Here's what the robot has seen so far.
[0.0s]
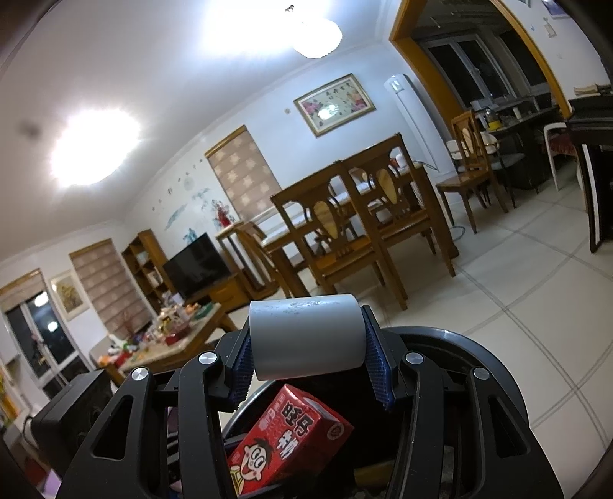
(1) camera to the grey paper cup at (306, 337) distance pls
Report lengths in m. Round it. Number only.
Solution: 0.1
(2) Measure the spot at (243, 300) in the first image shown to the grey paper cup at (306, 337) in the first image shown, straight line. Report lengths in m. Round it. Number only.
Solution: 3.5
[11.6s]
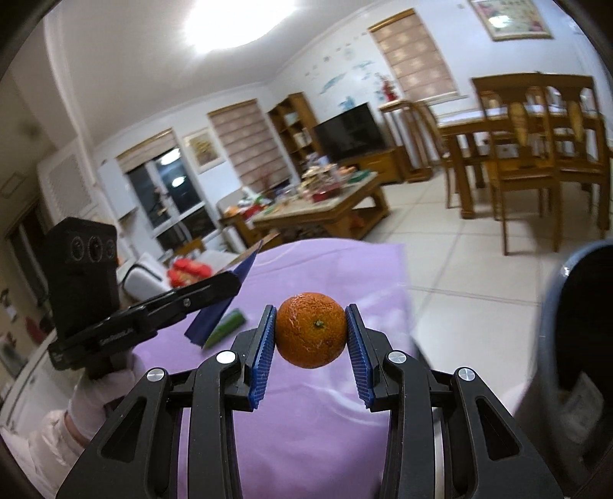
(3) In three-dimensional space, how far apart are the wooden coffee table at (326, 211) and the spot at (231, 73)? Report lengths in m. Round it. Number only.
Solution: 3.3
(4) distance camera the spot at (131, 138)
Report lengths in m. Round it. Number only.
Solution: 2.7
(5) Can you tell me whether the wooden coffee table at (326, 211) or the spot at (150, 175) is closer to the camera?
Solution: wooden coffee table at (326, 211)
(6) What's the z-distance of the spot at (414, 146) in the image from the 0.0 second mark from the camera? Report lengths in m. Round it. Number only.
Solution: 3.0
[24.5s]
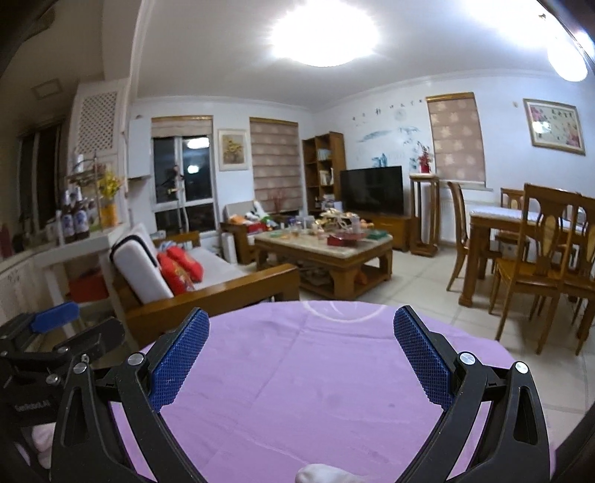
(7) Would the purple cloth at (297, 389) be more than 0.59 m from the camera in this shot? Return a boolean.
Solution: false
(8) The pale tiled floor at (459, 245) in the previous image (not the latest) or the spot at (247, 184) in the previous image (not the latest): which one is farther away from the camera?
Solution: spot at (247, 184) in the previous image (not the latest)
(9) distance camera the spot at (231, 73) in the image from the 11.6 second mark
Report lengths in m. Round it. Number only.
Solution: 3.0
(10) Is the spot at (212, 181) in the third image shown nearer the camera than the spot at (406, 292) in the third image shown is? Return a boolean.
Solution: false
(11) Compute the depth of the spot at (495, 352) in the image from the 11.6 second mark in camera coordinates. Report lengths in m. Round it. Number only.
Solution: 0.7
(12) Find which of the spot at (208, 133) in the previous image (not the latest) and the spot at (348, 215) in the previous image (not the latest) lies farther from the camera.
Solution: spot at (208, 133) in the previous image (not the latest)
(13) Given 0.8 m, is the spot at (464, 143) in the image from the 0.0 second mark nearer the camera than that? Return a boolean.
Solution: false
